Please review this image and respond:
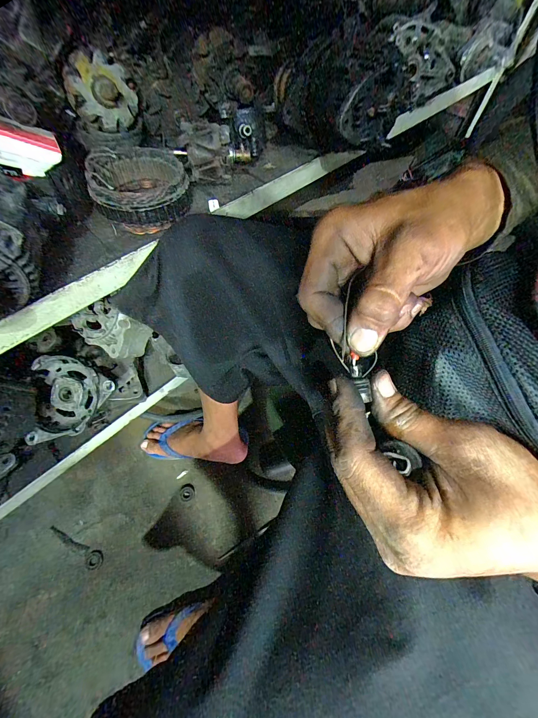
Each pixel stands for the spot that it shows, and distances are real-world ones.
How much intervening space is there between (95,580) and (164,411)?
357 mm

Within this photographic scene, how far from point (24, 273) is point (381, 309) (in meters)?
0.33

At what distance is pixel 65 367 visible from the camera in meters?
0.55

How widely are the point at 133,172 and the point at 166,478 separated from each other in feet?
1.98

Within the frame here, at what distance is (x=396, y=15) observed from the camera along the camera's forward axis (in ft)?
2.07

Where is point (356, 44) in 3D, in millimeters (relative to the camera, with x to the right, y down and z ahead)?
(182, -652, 617)

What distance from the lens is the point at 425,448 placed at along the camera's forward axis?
0.16 meters

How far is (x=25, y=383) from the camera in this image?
52.7cm

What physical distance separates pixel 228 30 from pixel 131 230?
38.3 centimetres

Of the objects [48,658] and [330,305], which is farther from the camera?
[48,658]

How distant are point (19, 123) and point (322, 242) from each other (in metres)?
0.41

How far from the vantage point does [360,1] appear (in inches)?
22.26

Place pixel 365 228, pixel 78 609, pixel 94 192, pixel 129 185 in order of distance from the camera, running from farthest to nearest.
pixel 78 609
pixel 129 185
pixel 94 192
pixel 365 228

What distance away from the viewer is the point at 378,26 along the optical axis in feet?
2.08

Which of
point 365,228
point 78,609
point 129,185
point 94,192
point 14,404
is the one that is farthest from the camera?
point 78,609

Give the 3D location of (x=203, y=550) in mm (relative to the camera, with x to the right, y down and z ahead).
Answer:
(-138, 402, 623)

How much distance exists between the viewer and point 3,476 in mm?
509

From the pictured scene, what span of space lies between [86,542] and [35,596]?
0.379ft

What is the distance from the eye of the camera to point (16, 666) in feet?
1.74

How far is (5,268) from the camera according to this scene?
0.909ft

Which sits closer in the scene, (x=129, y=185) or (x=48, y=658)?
(x=129, y=185)

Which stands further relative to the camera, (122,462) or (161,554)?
(122,462)

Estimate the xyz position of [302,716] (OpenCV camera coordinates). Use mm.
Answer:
(17, 180, 149)
